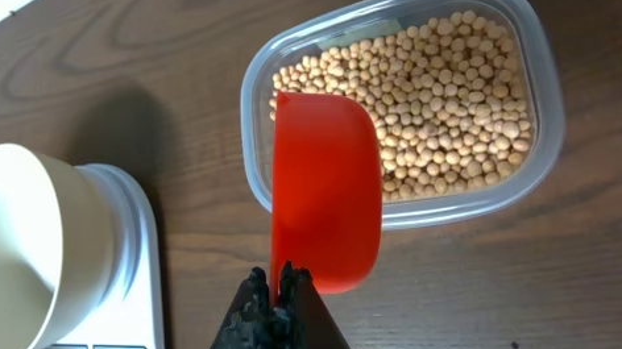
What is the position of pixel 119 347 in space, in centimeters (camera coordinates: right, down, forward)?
(-16.0, 14.4, 34.5)

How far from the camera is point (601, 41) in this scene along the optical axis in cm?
25.0

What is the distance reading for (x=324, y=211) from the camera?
0.109 m

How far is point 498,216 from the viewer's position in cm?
26.3

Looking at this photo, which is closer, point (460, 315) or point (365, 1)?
point (365, 1)

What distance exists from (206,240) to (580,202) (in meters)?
0.254

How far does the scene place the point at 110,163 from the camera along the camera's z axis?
40.1 cm

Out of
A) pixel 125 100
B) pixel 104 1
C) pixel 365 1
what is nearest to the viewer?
pixel 365 1

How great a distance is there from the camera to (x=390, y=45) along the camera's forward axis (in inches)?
9.65

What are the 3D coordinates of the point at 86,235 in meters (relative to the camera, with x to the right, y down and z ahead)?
(-0.162, 0.044, 0.293)

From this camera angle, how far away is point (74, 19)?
0.448 m

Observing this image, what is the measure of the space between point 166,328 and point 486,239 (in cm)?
25.8

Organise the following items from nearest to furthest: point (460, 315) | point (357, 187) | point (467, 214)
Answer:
point (357, 187)
point (467, 214)
point (460, 315)

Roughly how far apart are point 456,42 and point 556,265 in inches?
5.23

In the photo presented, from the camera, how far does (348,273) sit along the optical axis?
11.2 centimetres

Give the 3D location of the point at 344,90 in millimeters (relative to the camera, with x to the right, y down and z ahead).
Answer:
(19, -50, 255)

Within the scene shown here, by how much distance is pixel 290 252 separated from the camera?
0.106 meters

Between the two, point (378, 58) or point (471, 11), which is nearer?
point (471, 11)

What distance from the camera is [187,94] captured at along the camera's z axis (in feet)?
1.210

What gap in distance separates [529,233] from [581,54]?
0.343 feet

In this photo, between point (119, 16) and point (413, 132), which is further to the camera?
point (119, 16)

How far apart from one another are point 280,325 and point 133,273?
308 mm

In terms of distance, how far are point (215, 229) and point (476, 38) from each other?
0.756ft
